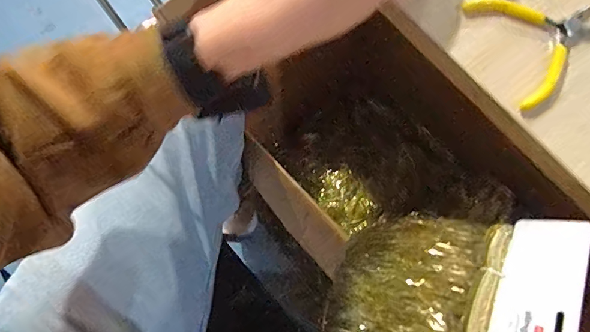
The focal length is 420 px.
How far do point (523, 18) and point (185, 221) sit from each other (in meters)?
0.387

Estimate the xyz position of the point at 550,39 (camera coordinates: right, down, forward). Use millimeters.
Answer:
(206, -101, 322)

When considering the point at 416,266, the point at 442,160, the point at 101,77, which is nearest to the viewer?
the point at 101,77

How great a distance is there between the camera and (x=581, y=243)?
11.08 inches

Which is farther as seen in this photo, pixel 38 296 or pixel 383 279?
pixel 38 296

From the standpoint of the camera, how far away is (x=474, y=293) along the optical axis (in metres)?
0.307

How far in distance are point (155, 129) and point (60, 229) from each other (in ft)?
0.356

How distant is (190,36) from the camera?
28.8 centimetres

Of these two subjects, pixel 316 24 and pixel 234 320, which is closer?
pixel 316 24

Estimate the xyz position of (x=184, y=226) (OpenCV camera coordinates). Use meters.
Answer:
(-0.122, 0.067, 0.471)

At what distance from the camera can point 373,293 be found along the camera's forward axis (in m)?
0.375

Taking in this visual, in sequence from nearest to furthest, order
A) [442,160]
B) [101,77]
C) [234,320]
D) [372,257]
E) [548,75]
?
[101,77] → [548,75] → [372,257] → [442,160] → [234,320]

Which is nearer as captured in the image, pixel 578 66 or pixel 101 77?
pixel 101 77

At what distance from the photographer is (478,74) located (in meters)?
0.323

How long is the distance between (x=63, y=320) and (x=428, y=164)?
65.0cm

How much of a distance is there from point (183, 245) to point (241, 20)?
276 millimetres

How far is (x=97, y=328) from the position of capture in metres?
0.432

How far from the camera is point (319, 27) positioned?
29.5 cm

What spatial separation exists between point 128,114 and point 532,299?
12.21 inches

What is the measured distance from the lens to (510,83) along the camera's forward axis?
318 millimetres

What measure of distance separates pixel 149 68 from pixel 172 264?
0.248 m

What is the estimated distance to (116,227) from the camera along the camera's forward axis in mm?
453

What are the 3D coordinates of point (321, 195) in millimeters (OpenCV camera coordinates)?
(52, 57, 800)
